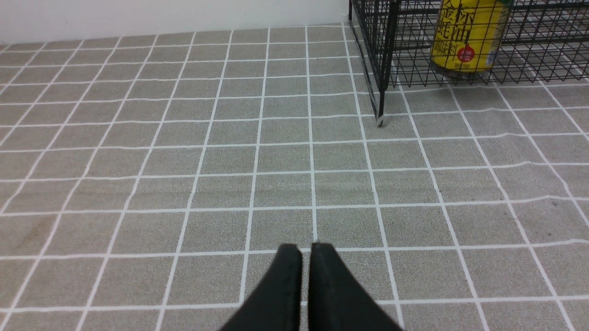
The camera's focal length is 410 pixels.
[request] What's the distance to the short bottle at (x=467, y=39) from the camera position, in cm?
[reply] 38.6 centimeters
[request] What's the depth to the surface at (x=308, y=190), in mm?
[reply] 330 millimeters
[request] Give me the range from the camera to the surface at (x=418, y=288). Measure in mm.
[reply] 264 millimeters
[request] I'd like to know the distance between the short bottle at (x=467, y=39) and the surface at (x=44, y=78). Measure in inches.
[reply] 17.7 inches
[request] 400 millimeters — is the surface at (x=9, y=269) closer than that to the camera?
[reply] Yes
